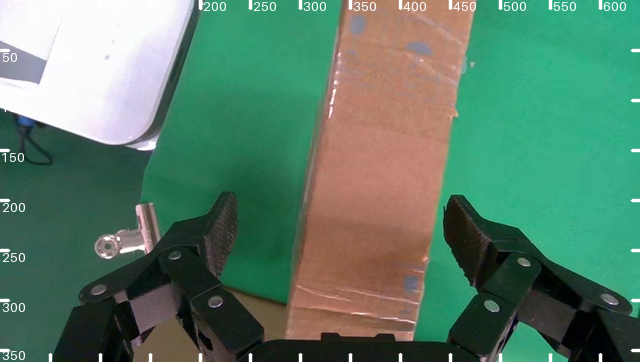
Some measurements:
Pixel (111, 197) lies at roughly 1.31m from the camera.
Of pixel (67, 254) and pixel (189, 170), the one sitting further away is pixel (67, 254).
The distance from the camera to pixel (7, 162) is 1.32m.
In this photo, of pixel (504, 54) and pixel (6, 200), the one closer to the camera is pixel (504, 54).
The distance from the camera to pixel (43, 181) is 1.32m.
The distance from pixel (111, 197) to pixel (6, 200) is 0.43m.
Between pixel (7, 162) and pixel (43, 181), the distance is 0.17m.
